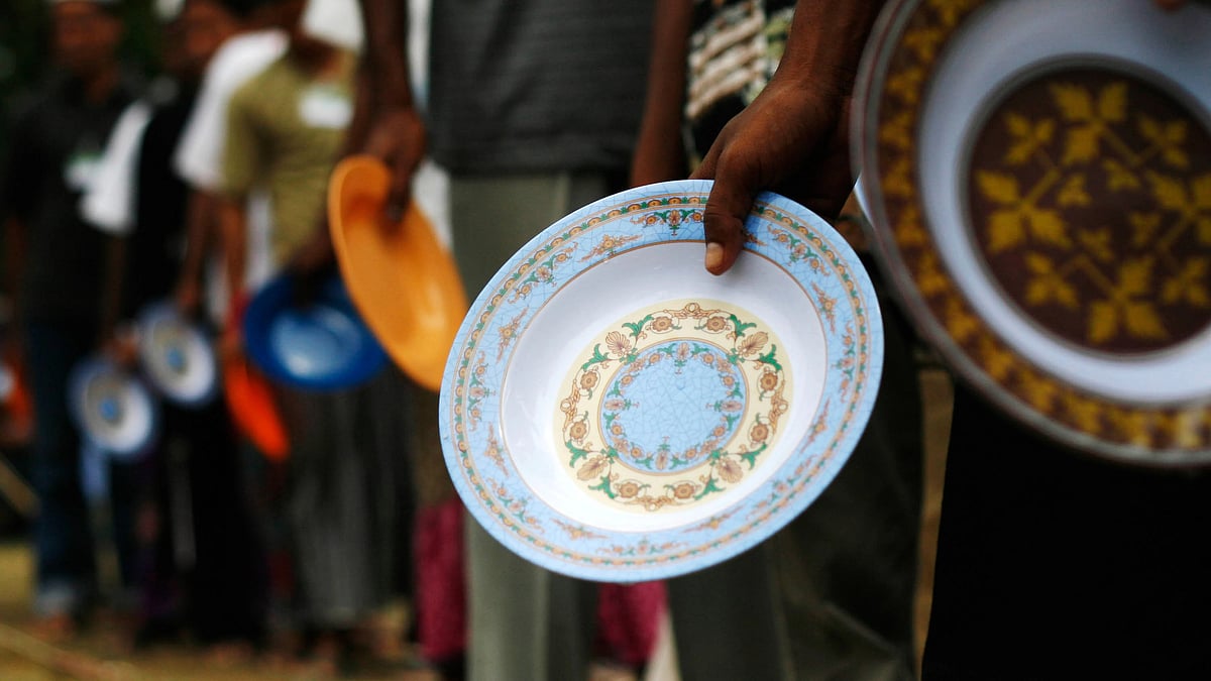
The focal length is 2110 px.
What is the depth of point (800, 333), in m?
2.402
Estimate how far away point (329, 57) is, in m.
4.856
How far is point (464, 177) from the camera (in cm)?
325.9
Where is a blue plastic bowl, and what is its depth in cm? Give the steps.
Pixel: (310, 337)
Edge pixels: (244, 313), (383, 365)
Span in pixels = √((383 - 244)² + (365 - 313)²) = 148 px
Real span ≈ 26.4 cm
Depth = focal length × real span / span in pixels = 2110 × 26.4 / 148 = 376.4 cm
